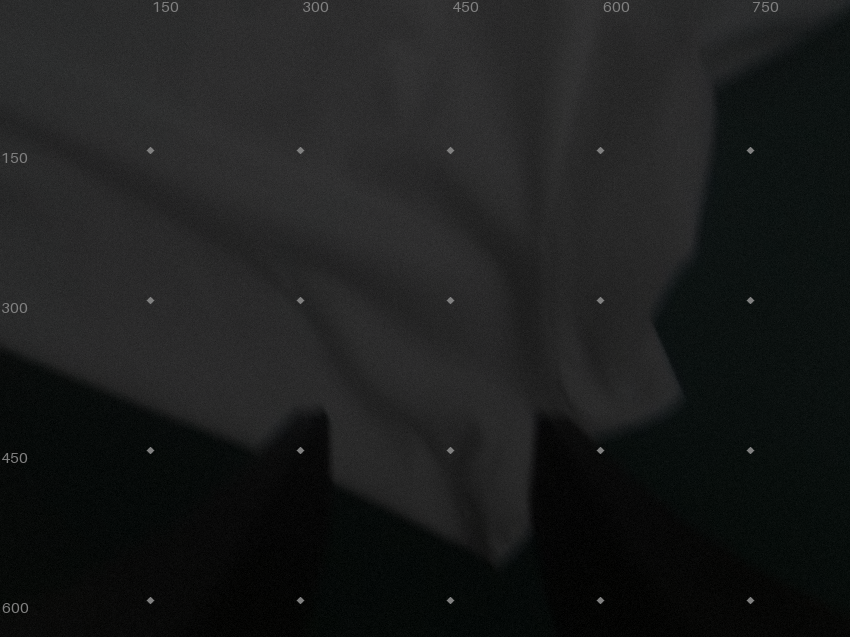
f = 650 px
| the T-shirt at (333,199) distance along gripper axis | 13.5 centimeters |
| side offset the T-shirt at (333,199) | Left 3.5 centimeters |
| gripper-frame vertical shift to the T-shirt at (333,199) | Up 1.8 centimeters |
